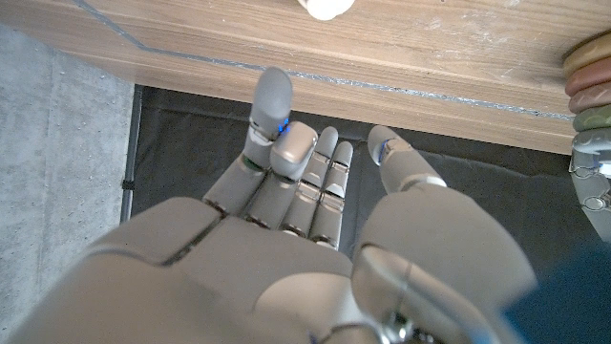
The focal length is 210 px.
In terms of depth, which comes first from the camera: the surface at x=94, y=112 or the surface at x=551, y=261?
the surface at x=94, y=112
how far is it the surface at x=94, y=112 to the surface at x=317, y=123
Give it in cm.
55.6 cm
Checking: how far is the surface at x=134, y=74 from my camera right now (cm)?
50.3 cm
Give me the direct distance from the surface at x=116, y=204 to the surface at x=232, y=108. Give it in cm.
42.0 cm
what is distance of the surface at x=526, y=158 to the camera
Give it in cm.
63.3 cm
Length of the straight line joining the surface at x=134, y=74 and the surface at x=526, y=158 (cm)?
108.1 cm
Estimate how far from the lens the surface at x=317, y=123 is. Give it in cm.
60.8 cm
